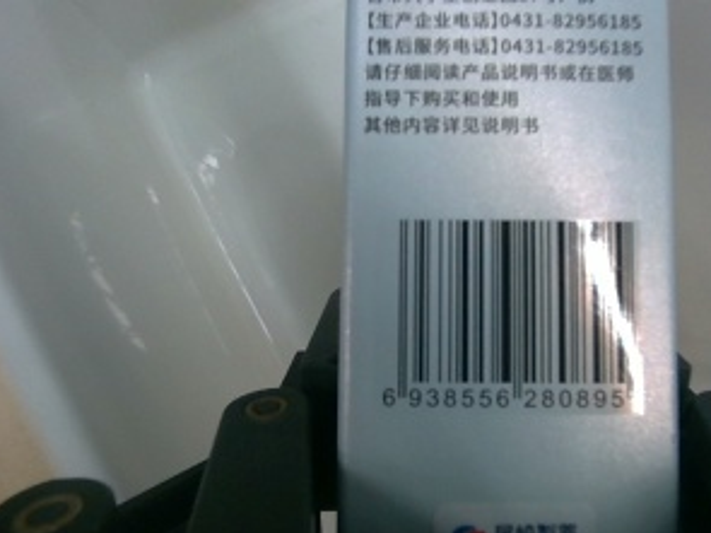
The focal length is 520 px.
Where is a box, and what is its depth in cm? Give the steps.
Position in the image: (507, 382)
Edge pixels: (345, 289), (673, 289)
Size in pixels = 673 - 345 = 328 px
Actual size ≈ 4.4 cm
Depth = focal length * actual size / size in pixels = 520 * 4.4 / 328 = 7.0 cm
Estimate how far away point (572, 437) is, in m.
0.069
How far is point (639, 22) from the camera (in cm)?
7.1
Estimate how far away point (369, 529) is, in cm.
6.8
